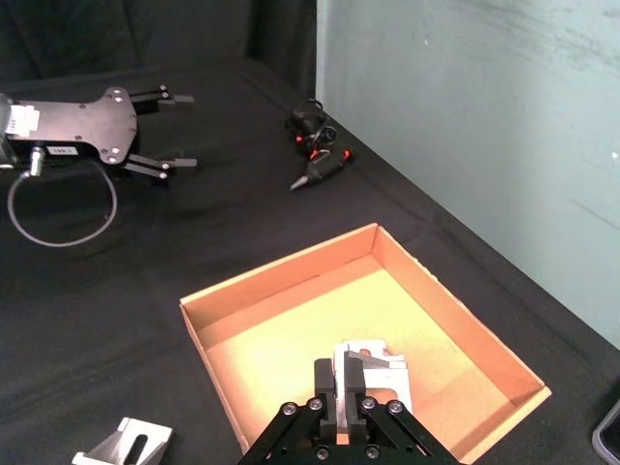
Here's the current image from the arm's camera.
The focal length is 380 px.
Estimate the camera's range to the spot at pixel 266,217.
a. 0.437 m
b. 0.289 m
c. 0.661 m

a. 0.437 m

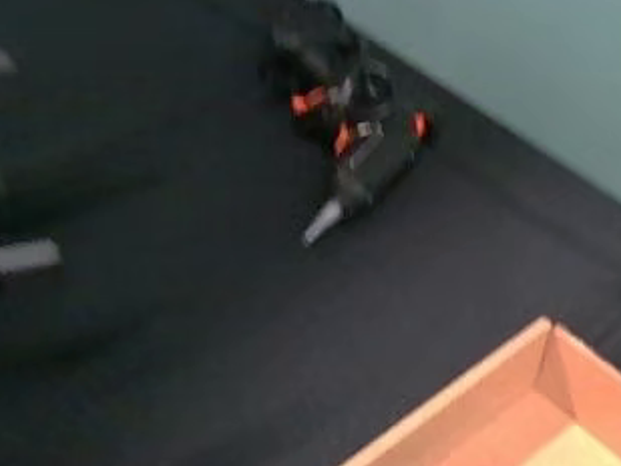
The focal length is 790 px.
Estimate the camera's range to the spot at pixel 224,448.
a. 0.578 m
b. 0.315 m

b. 0.315 m

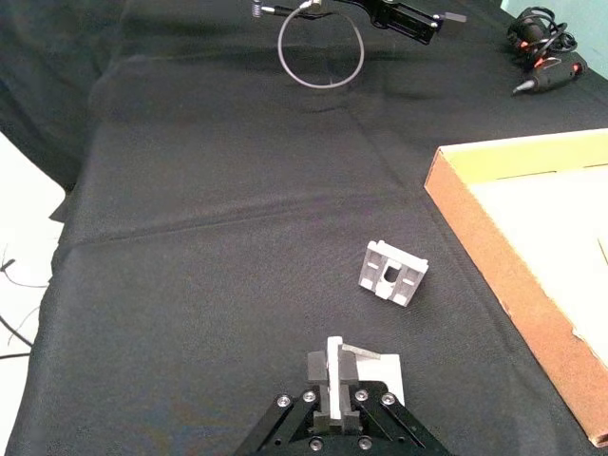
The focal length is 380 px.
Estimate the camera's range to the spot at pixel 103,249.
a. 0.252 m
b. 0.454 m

a. 0.252 m

